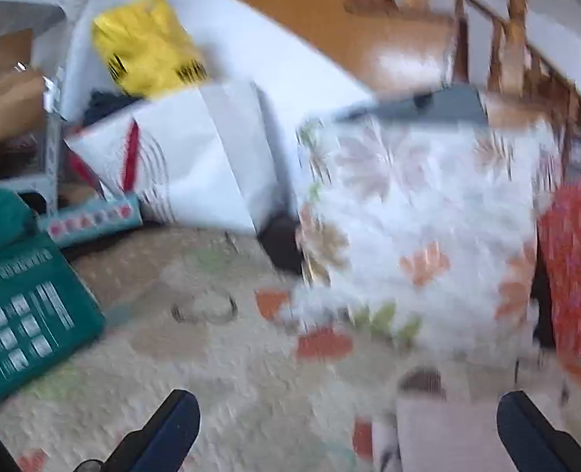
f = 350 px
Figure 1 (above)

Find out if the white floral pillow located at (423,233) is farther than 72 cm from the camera No.
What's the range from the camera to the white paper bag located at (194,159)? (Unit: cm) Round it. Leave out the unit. 66
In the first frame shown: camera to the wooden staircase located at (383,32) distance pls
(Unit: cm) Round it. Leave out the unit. 69
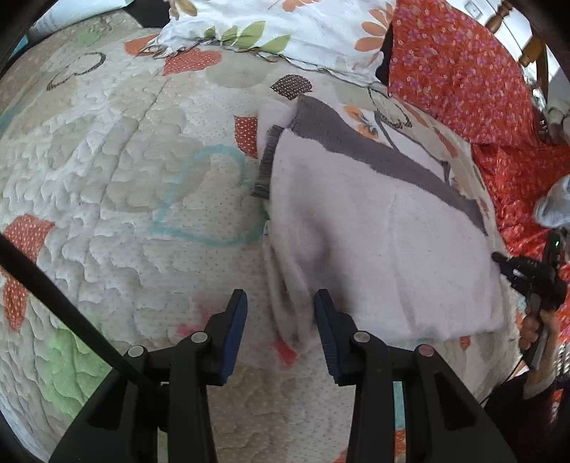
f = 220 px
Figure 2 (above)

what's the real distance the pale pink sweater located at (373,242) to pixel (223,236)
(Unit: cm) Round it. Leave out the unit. 10
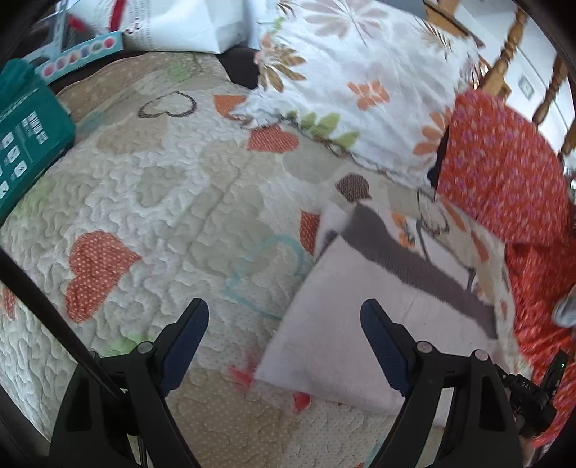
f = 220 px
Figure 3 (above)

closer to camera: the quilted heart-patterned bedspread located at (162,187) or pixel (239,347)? pixel (239,347)
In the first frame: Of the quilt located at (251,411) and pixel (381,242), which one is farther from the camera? pixel (381,242)
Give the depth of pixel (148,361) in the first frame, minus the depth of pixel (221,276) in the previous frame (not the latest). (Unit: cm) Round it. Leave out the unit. 28
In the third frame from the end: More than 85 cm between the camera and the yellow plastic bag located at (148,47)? No.
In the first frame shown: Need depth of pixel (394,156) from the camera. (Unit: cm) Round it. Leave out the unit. 57
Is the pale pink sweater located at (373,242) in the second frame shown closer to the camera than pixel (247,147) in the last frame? Yes.
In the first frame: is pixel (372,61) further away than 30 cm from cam Yes.
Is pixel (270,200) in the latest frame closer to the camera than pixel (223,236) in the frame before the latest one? No.
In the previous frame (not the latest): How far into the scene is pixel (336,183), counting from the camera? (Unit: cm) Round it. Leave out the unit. 15
